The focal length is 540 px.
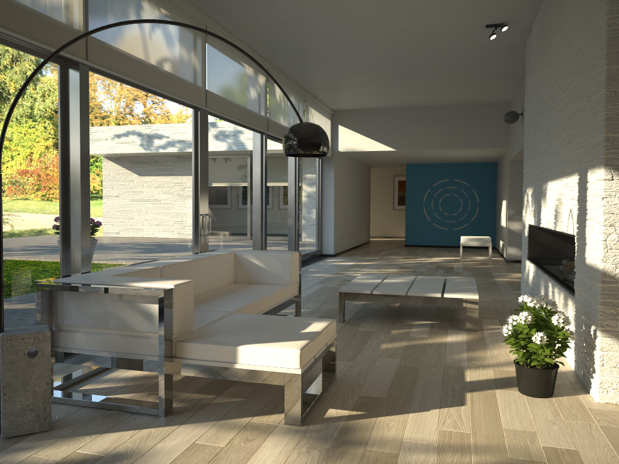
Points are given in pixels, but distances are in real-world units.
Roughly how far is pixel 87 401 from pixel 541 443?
2.25 meters

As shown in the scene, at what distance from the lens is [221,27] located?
19.4 ft

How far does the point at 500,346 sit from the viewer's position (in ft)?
13.4

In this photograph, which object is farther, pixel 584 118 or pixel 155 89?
pixel 155 89

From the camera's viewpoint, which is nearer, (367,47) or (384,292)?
(384,292)

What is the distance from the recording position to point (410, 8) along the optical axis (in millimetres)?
5361

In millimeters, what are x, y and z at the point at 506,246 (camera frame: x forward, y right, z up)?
(10469, 3855, -412)

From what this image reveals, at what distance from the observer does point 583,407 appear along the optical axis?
286 cm

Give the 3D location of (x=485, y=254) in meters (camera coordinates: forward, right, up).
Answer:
(12.02, 3.95, -0.66)

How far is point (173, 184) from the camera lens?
16.9 ft

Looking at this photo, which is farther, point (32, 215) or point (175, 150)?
point (175, 150)

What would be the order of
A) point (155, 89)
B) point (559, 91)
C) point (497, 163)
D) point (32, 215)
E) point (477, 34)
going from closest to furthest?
point (32, 215), point (559, 91), point (155, 89), point (477, 34), point (497, 163)

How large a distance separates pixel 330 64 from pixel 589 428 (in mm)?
5969

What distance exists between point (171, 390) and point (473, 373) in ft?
6.17

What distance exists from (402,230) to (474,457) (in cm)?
1597

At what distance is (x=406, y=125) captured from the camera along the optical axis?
10746 mm

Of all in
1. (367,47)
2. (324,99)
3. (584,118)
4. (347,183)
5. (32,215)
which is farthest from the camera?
(347,183)

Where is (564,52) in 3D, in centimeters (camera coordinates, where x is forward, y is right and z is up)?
(402, 191, 129)

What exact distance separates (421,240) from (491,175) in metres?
2.41

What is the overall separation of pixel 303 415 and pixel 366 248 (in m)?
11.2

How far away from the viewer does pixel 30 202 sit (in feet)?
11.7

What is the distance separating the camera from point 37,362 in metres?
2.48

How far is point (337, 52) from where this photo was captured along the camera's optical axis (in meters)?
6.91
